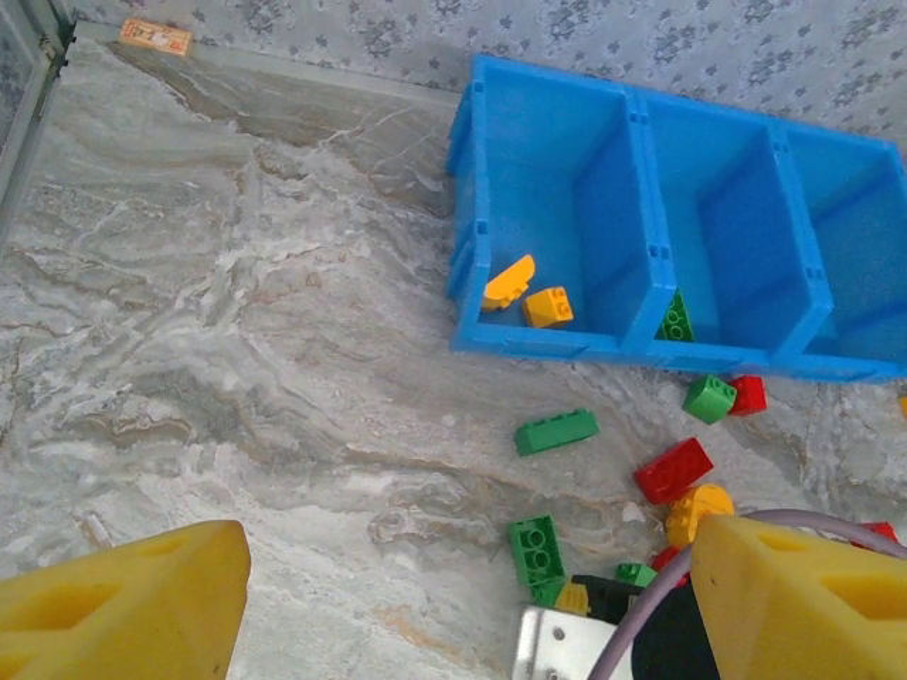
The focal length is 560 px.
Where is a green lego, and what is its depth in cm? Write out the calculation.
Position in the image: (710, 397)
Opposite edges: (698, 419), (720, 380)
Size in pixels = sqrt((720 - 698)^2 + (419 - 380)^2) = 45 px
Actual size ≈ 4.2 cm
Depth = focal length * actual size / size in pixels = 560 * 4.2 / 45 = 52.3 cm
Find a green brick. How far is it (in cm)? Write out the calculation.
Position in the image: (540, 435)
Opposite edges: (516, 442), (595, 419)
Size in pixels = sqrt((595 - 516)^2 + (442 - 419)^2) = 82 px
Actual size ≈ 6.9 cm
Depth = focal length * actual size / size in pixels = 560 * 6.9 / 82 = 47.1 cm
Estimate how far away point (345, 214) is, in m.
0.512
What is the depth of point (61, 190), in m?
0.456
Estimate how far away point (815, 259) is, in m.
0.484
